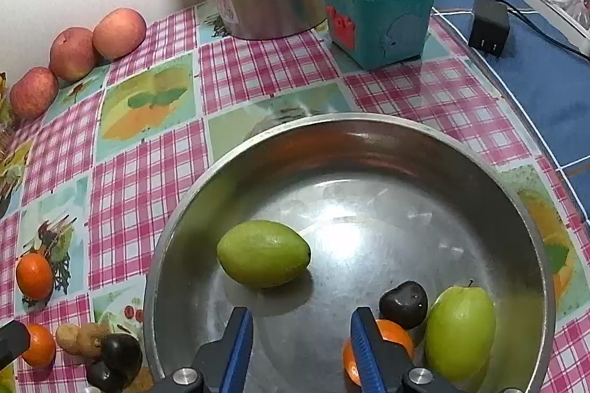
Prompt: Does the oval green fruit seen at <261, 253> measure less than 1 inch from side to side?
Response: No

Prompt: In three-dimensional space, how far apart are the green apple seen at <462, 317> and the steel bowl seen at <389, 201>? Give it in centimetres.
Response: It comes to 9.2 centimetres.

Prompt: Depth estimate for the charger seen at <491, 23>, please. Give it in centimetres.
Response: Around 21.4 centimetres.

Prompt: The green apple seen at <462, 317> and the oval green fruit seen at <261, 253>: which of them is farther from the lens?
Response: Looks like the oval green fruit.

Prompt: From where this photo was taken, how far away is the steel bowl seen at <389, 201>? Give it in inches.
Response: That's 8.0 inches.

